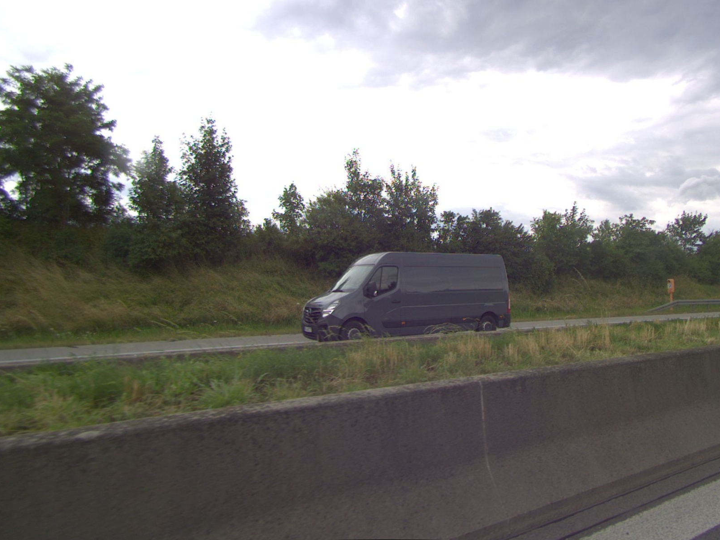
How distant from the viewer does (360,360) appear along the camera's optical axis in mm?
3346

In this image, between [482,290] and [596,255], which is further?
[596,255]

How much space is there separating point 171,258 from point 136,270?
1.69m

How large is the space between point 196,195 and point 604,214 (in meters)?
39.9

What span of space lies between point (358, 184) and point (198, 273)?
9.96 metres

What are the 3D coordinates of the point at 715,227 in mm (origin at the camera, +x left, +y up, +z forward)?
(-39233, 4465, 46271)

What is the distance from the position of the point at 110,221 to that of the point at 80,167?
320 cm

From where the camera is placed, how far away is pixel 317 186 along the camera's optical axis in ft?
82.5

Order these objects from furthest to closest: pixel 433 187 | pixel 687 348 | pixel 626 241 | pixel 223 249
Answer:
pixel 626 241 > pixel 433 187 > pixel 223 249 > pixel 687 348

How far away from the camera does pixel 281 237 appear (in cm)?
2358

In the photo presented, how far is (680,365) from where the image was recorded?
12.6ft

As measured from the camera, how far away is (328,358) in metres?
3.28

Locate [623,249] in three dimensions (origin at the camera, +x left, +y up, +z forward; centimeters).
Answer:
(-2267, 168, 3667)

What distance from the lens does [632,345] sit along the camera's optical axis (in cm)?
444

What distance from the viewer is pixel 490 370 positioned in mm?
3078

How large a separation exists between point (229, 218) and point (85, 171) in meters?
9.07

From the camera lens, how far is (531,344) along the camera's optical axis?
400 cm

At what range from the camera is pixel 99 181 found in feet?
76.5

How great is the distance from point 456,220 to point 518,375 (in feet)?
88.7

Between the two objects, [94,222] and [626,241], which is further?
[626,241]

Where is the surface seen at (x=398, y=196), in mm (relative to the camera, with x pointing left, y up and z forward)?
(-2372, 4347, 27223)

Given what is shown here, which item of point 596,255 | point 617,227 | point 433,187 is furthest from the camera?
point 617,227
